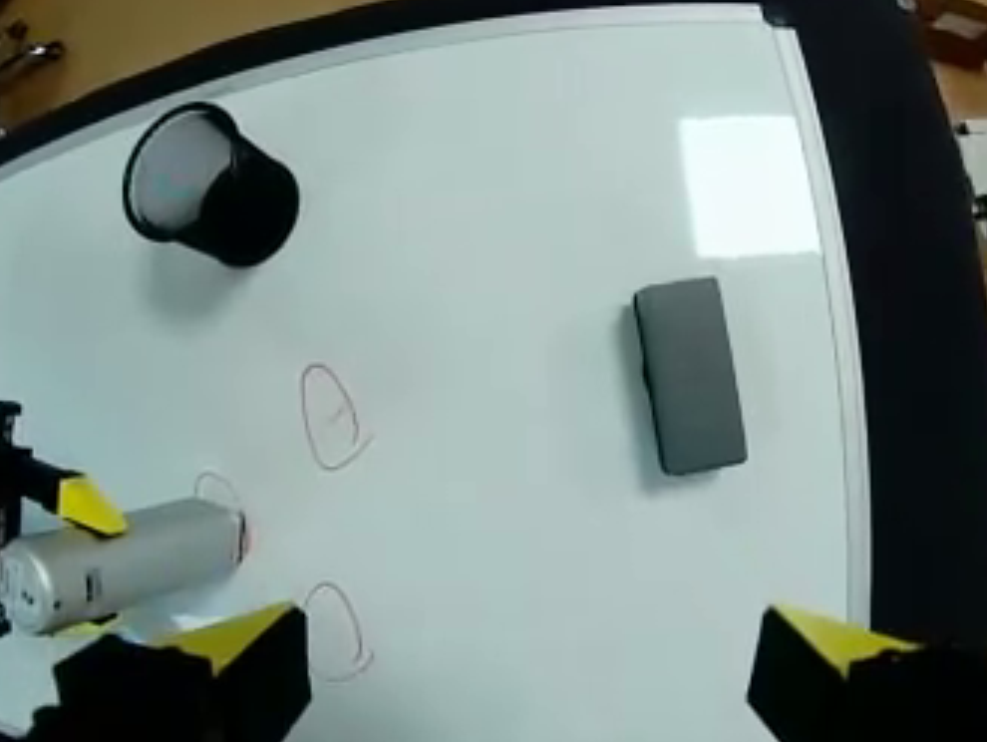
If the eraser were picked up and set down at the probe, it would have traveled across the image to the left.
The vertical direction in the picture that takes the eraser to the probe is down.
